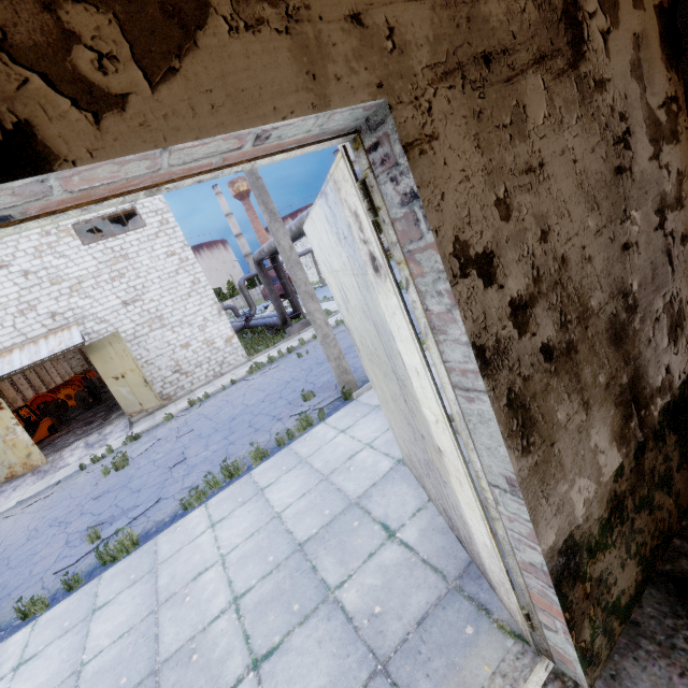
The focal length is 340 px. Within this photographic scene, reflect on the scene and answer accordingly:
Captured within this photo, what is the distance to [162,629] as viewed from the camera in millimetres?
4539

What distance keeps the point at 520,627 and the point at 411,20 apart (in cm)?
409

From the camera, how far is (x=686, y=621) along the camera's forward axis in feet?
8.27

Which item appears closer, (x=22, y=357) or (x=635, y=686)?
(x=635, y=686)

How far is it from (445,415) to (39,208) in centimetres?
209

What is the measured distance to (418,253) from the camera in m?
1.72

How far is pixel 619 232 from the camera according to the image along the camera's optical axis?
7.97ft

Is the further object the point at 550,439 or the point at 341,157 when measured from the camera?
the point at 550,439

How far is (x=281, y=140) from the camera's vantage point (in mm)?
1399

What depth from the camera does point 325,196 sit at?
2537 millimetres

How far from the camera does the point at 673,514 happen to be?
9.89 ft

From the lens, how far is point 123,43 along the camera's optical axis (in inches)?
39.4

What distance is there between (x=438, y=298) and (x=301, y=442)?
264 inches

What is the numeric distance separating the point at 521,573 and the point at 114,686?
4939 millimetres

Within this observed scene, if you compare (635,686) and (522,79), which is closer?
(522,79)

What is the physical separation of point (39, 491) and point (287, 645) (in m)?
14.1

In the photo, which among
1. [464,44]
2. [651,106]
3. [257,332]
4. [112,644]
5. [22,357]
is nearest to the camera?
[464,44]

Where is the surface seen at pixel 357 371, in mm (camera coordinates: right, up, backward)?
(415, -847, -10633)

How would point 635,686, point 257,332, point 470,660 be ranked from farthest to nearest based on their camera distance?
point 257,332 → point 470,660 → point 635,686

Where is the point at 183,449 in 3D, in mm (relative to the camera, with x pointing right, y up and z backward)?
(-4920, -3242, -10531)

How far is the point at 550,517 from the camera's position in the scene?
83.1 inches

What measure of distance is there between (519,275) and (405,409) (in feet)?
5.74

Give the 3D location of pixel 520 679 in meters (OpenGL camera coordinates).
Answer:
(1.34, -2.55, -2.62)
